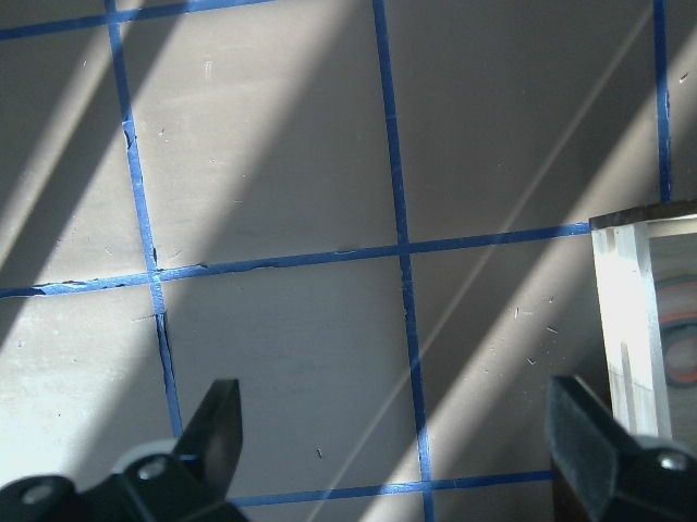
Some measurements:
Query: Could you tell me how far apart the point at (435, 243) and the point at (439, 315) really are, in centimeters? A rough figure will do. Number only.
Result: 7
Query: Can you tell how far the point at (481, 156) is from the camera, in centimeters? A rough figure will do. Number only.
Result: 46
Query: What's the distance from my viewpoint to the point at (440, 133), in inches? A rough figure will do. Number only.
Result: 18
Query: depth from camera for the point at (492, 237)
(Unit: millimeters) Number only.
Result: 466
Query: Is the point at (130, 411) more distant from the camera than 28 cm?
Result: Yes.
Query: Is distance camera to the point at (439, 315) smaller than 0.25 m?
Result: No.
